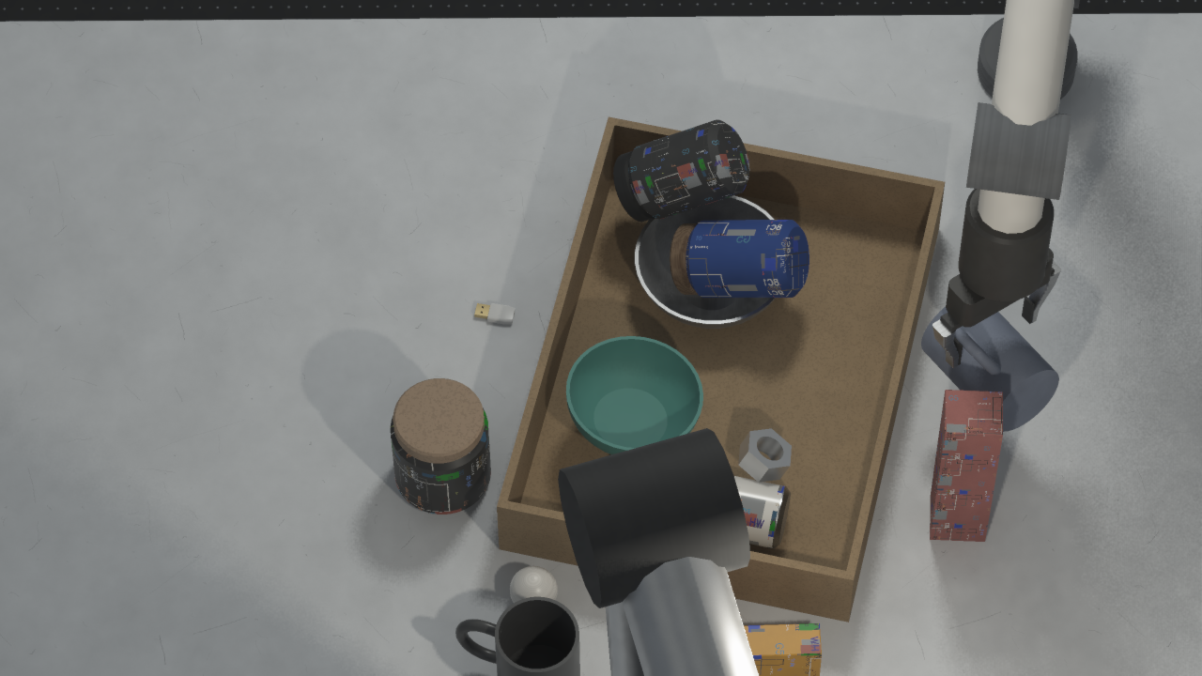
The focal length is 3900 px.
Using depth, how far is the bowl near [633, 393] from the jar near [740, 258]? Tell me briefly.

Roughly 0.15 metres.

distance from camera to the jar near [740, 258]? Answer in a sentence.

The camera is 3.31 metres from the jar near [740, 258].

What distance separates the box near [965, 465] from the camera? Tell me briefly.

Depth: 3.18 metres.

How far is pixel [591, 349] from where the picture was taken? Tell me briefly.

About 3.30 metres.

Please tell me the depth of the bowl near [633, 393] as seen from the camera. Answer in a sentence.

That's 3.32 metres.

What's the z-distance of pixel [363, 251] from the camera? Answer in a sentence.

It's roughly 3.44 metres from the lens.

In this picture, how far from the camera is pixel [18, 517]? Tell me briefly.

Somewhere near 3.30 metres.

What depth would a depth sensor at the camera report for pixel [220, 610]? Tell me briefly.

Approximately 3.26 metres.

